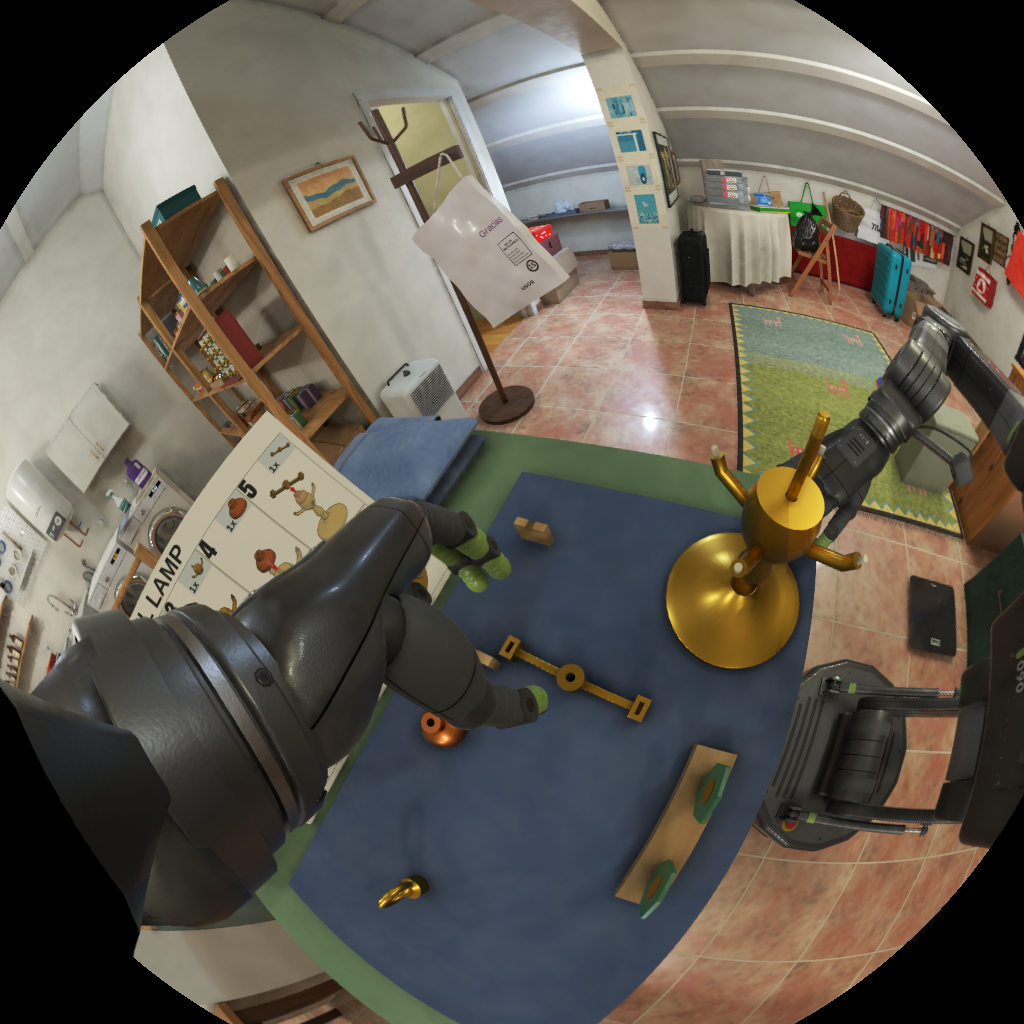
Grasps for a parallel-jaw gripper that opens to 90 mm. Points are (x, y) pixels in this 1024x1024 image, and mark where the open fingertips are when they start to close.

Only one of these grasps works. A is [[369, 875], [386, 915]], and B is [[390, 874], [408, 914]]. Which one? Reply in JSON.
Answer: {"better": "B", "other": "misses"}

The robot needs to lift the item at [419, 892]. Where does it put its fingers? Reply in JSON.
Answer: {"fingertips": [[394, 874], [409, 908]]}

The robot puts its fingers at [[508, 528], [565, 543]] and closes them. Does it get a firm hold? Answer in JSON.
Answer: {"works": true}

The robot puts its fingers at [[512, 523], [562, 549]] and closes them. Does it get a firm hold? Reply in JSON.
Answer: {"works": true}

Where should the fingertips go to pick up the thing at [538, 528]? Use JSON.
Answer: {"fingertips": [[510, 530], [562, 542]]}

